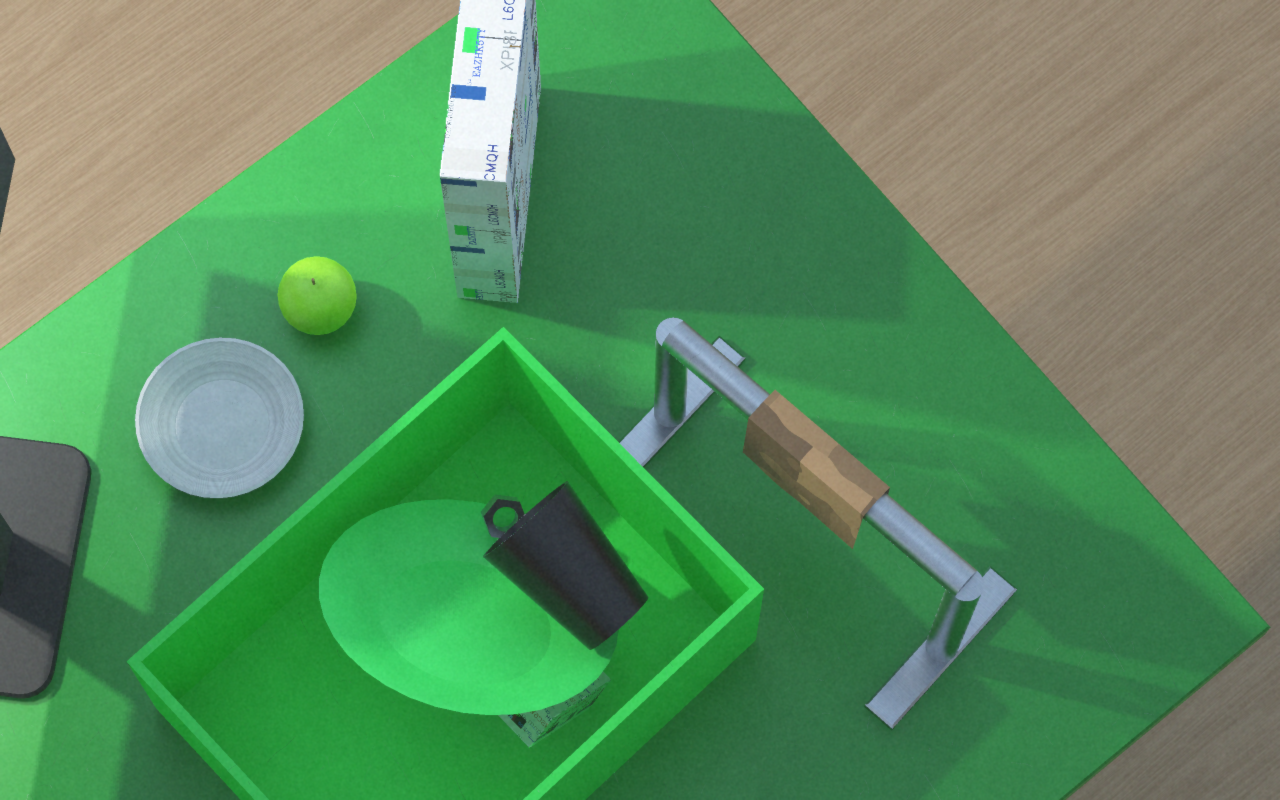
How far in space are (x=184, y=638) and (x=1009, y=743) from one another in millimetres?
681

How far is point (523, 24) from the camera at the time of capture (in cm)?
258.7

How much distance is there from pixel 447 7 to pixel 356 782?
1460mm

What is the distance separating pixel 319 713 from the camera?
8.862 feet

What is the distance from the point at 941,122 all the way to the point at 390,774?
1.459 metres

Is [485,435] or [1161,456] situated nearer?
[485,435]

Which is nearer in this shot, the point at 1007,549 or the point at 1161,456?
the point at 1007,549

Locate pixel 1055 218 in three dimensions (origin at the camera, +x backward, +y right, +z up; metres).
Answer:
(-3.836, 0.487, 0.213)

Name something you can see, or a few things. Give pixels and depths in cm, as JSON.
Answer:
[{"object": "cup", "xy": [569, 568], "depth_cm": 254.4}, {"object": "nut", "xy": [496, 505], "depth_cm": 265.9}]

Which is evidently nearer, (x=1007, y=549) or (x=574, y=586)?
(x=574, y=586)

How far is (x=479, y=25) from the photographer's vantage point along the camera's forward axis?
258.6 centimetres

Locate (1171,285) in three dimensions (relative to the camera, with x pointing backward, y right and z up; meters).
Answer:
(-3.811, 0.619, 0.133)

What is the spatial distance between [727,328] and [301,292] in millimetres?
366

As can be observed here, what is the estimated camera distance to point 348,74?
3.888 m

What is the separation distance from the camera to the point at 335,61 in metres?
3.893

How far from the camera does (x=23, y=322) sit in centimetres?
379.1

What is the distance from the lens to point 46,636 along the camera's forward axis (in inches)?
106.81

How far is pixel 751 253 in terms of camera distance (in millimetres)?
2830
